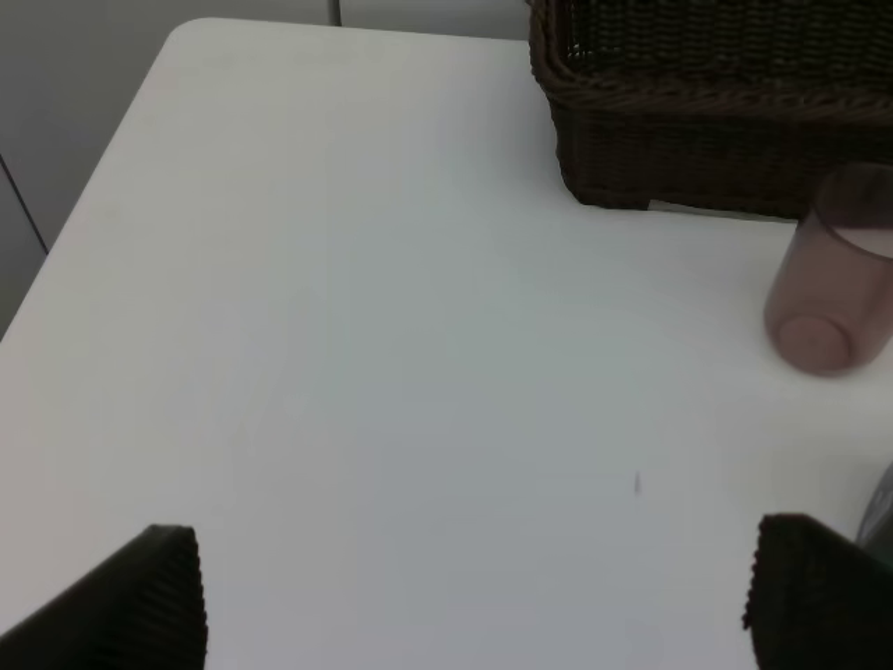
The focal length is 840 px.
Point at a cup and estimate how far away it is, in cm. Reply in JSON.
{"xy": [833, 299], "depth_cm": 41.3}
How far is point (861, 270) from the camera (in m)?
0.39
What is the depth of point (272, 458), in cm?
41.9
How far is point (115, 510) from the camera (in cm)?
40.0
